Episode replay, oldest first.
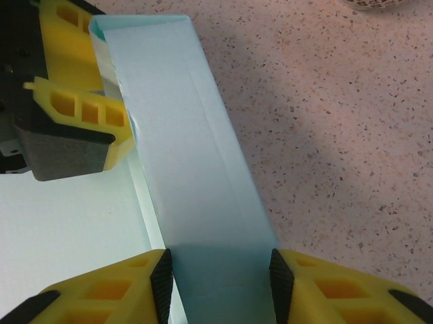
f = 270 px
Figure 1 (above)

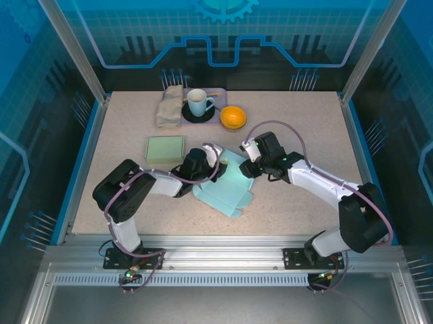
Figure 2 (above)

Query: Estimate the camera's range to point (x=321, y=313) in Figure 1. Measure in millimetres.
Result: about 53 mm
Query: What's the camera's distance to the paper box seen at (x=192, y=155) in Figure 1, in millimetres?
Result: about 103 mm
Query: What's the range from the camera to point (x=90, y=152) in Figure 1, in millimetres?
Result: about 122 mm
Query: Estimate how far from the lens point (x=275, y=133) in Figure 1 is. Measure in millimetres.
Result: about 205 mm
